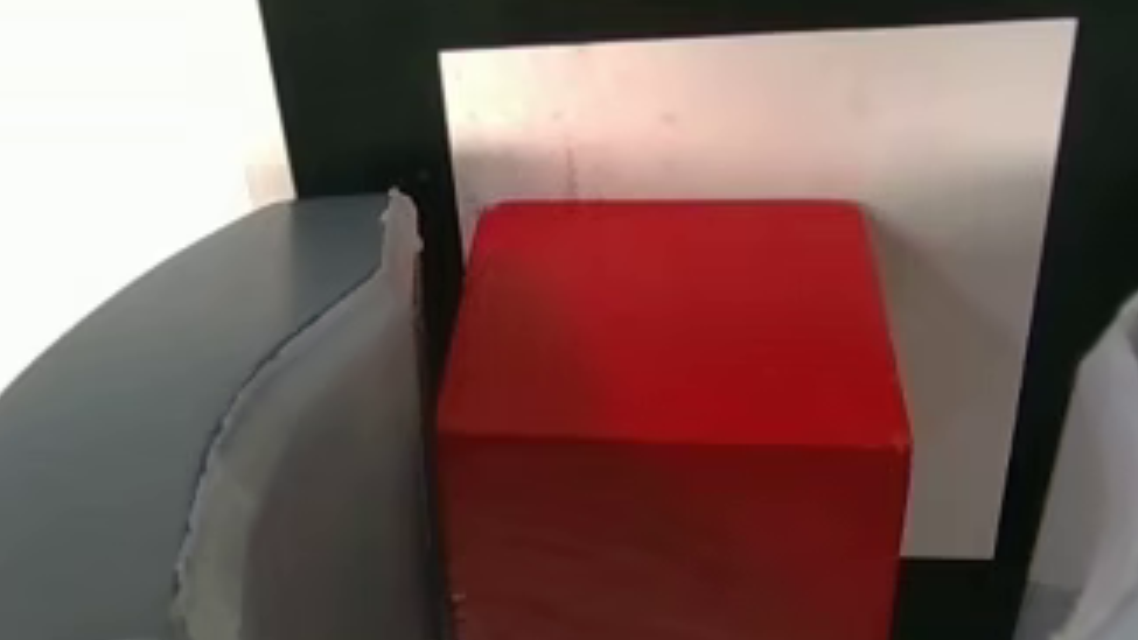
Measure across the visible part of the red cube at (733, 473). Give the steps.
True size: about 3.9 cm
Opposite edges: (439, 473), (908, 473)
Size in the image = 908 - 439 = 469 px
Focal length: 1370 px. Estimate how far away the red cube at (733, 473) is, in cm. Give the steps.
Distance = focal length * true size / size in the image = 1370 * 3.9 / 469 = 11.4 cm
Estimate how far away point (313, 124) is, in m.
0.147
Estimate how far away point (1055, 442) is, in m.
0.155
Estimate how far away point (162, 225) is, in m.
0.158
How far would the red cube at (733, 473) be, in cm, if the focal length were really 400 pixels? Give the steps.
Distance = focal length * true size / size in the image = 400 * 3.9 / 469 = 3.3 cm
